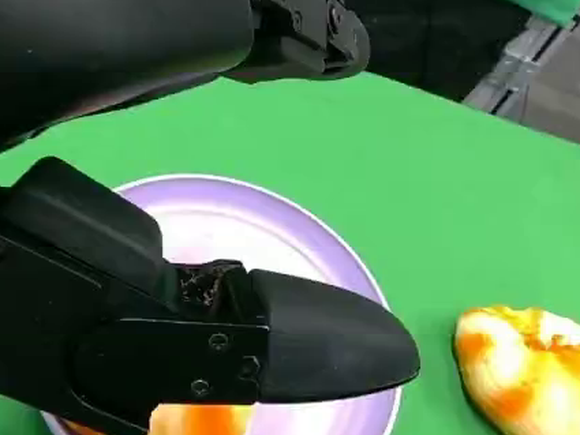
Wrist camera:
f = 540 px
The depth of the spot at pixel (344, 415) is 277 mm.
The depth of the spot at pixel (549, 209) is 514 mm.
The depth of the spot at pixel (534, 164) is 564 mm.
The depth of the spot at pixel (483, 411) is 314 mm.
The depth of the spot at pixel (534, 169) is 557 mm.
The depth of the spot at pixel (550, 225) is 495 mm.
